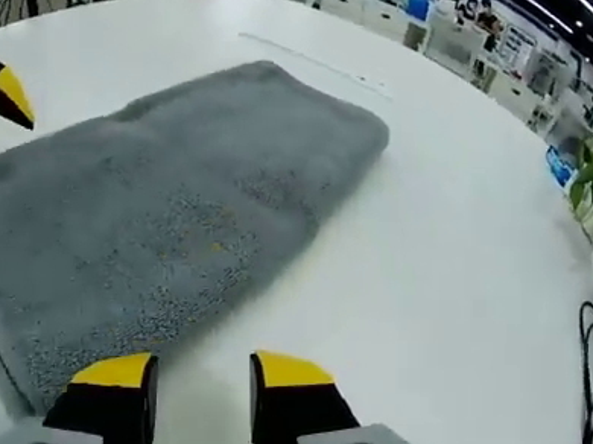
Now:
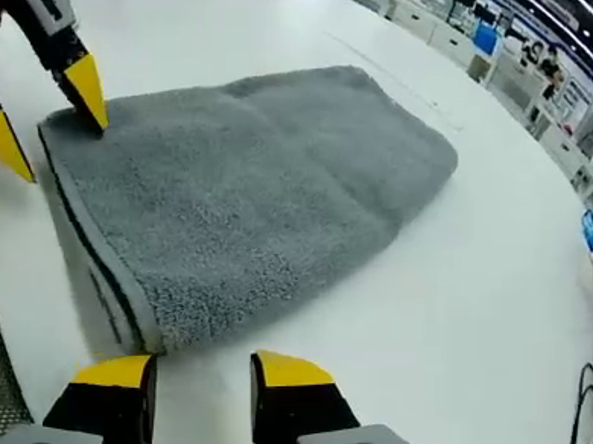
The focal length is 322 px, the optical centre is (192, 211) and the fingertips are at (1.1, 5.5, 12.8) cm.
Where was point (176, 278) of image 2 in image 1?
[47, 337]
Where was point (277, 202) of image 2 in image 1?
[164, 227]
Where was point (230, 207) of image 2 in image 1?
[111, 243]
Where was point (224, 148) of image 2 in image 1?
[106, 180]
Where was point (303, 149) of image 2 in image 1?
[197, 162]
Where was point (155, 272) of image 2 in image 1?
[29, 334]
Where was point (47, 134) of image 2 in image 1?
out of view
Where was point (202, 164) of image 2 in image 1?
[82, 203]
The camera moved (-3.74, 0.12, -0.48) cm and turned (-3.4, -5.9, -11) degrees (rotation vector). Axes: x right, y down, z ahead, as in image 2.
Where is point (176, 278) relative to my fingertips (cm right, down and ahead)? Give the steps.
Same point in image 1: (47, 337)
Lens distortion: too large to triangulate
Estimated depth ≈ 13.9 cm
Right of the camera = (x - centre x) · depth / focal length = (176 - 192) · 13.9 / 322 = -0.7 cm
Down from the camera = (y - centre y) · depth / focal length = (278 - 211) · 13.9 / 322 = 2.9 cm
Offset = (right, down, depth) - fingertips = (-0.7, 2.9, 13.9) - (1.1, 5.5, 12.8) = (-1.8, -2.6, 1.1) cm
Between the fingers? no
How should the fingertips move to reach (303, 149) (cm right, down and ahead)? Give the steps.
Same point in image 1: (197, 162)
Lens distortion: too large to triangulate
Estimated depth ≈ 22.8 cm
Right of the camera ≈ 8.3 cm
Down from the camera ≈ -4.6 cm
Offset = (right, down, depth) - fingertips = (8.3, -4.6, 22.8) - (1.1, 5.5, 12.8) = (7.2, -10.1, 10.0) cm
Between the fingers? no
